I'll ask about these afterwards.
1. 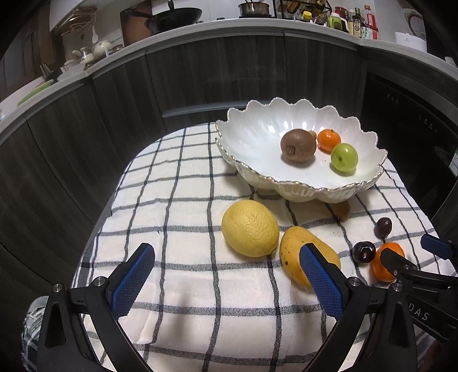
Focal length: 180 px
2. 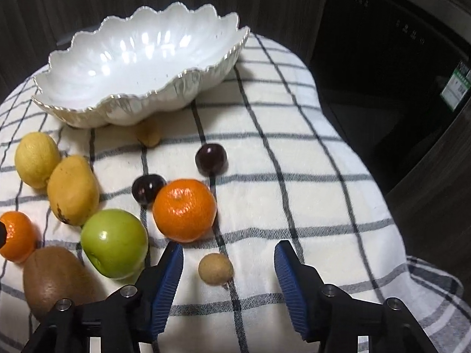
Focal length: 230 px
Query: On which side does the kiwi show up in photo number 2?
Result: Left.
